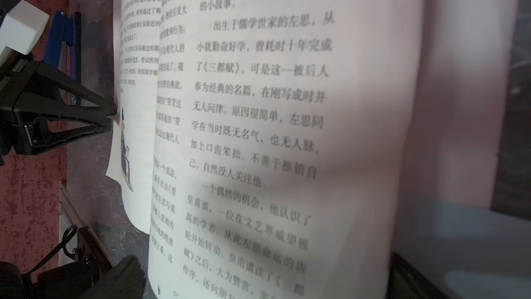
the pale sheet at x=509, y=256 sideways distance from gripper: Right by 3in.
